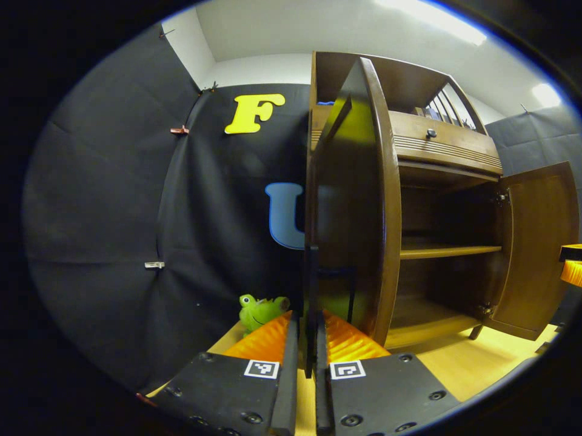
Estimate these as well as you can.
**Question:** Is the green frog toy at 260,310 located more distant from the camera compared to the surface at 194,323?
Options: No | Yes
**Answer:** No

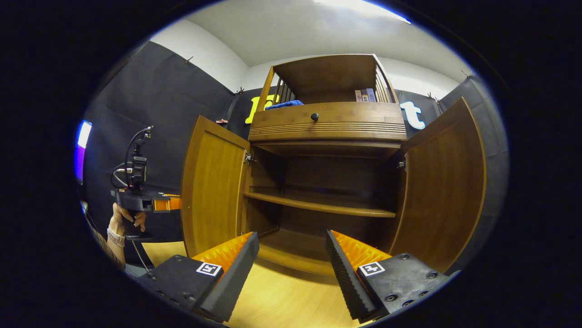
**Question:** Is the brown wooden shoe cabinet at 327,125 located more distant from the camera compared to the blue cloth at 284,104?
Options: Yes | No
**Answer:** No

